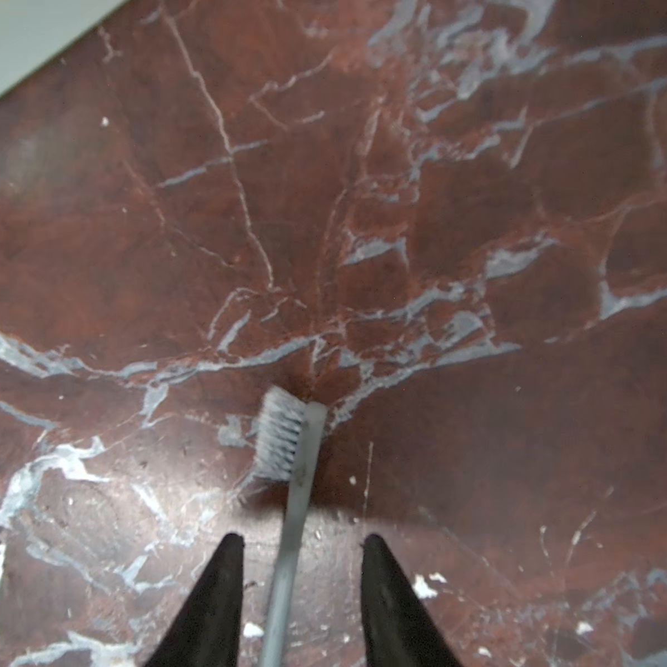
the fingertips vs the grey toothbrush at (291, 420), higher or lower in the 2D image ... lower
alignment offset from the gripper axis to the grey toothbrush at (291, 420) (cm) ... left 0, up 2
